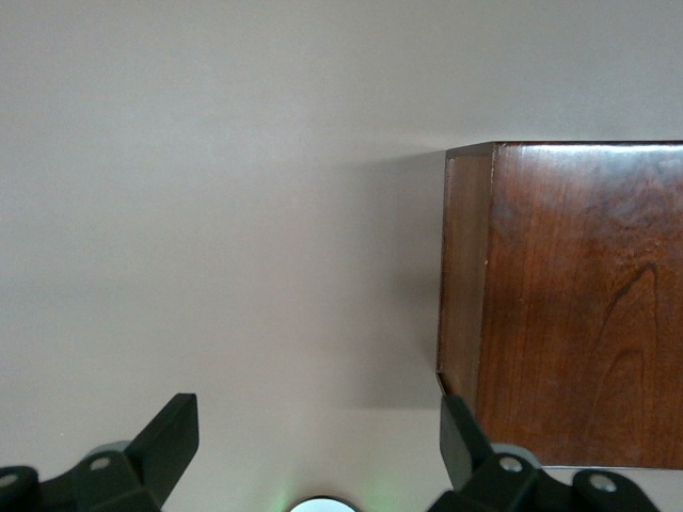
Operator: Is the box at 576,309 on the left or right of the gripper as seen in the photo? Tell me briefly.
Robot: With respect to the fingers, the box at 576,309 is located on the right.
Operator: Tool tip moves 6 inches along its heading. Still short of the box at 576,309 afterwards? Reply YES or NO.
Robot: YES.
